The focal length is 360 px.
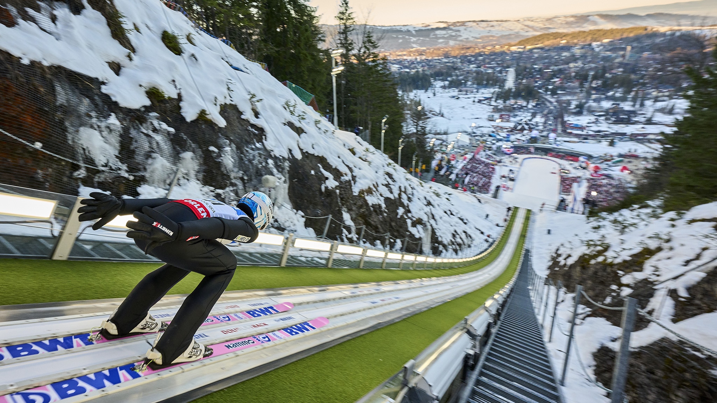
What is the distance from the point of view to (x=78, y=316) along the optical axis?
10.1 ft

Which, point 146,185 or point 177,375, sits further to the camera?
point 146,185

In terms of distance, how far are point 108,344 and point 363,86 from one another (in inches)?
2043

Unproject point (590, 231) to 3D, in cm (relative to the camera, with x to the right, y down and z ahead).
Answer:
(1732, 224, 2667)

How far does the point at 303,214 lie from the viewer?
578 inches

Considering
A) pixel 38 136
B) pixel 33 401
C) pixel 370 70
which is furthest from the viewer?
pixel 370 70

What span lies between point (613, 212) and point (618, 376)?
3015 centimetres

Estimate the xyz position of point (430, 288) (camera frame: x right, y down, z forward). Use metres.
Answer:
(2.50, 3.03, 12.42)

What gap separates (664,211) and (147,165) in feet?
70.0

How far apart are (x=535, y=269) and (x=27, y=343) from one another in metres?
36.5

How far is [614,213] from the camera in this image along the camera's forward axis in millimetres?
26469

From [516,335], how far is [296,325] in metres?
5.37

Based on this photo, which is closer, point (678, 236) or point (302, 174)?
point (678, 236)

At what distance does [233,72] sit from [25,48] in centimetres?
825

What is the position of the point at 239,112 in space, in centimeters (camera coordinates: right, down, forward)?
(-465, -349, 1398)

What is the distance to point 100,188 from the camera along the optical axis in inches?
334

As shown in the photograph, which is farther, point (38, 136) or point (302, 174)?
point (302, 174)

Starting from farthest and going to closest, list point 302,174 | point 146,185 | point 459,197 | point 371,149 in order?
point 459,197, point 371,149, point 302,174, point 146,185

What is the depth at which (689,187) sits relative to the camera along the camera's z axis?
52.5 ft

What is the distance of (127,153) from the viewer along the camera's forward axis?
30.7 feet

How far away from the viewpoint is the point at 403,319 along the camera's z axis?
6.53 metres

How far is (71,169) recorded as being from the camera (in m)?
8.09

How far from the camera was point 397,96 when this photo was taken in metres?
64.8
